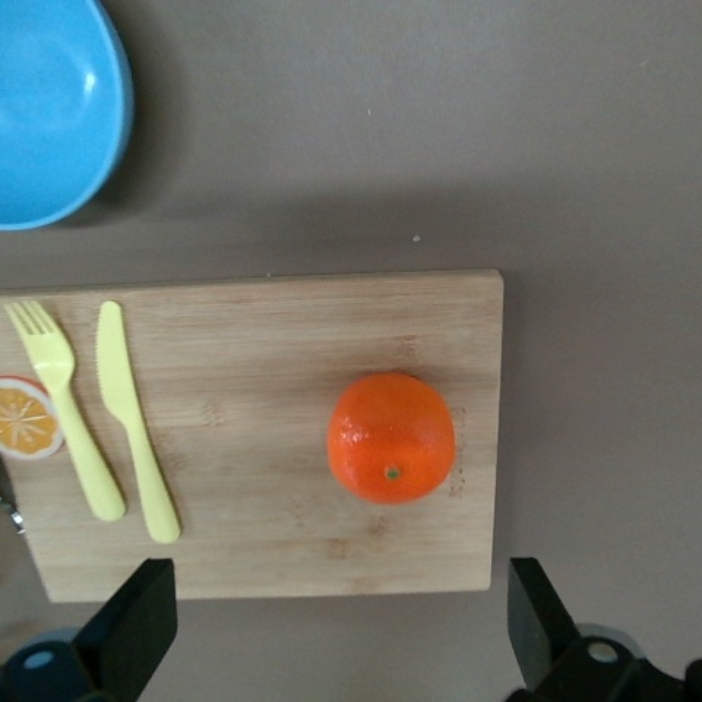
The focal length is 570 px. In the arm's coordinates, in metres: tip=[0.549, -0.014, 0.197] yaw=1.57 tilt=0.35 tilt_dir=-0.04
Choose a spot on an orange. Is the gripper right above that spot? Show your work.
Orange: pixel (392, 435)
Going straight down, the gripper lands at: (364, 330)
Gap right in the image ~ 0.015 m
Gap up in the image ~ -0.038 m
Image right, in the arm's axes = (cos(yaw), sin(yaw)) = (cos(1.57), sin(1.57)) = (0.001, 1.000)
Image up, in the arm's axes = (-sin(yaw), cos(yaw)) = (-1.000, 0.001)
Move = gap right * image right + gap up * image up = 0.015 * (0.001, 1.000) + (-0.038) * (-1.000, 0.001) = (0.038, 0.015) m
Target = tip + move = (0.549, -0.014) + (0.038, 0.015) = (0.587, 0.001) m
Distance to move = sqrt(0.038**2 + 0.015**2) = 0.041 m
Lined up (within 0.02 m)? 0.041 >= 0.02, so no
